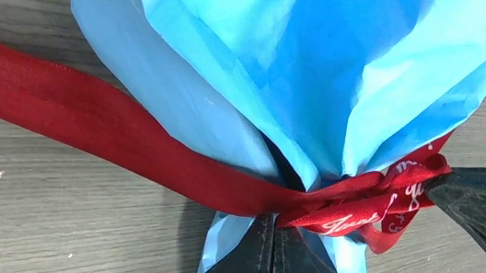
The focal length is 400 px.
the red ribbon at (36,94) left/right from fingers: left 8.0 centimetres
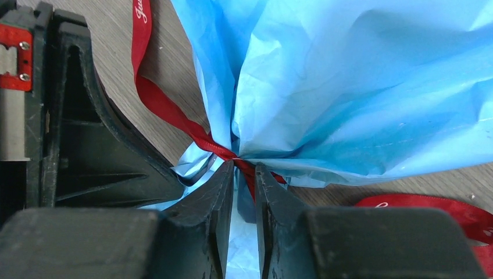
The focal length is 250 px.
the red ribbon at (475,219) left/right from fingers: right 15.0 centimetres
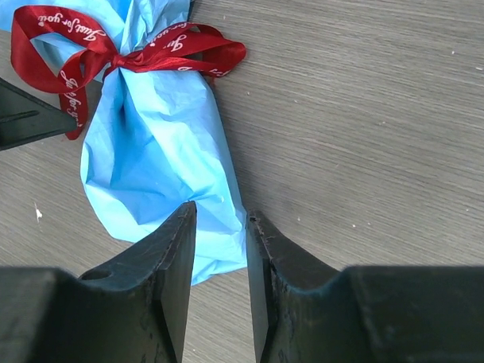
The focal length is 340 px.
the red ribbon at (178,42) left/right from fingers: left 3.8 centimetres
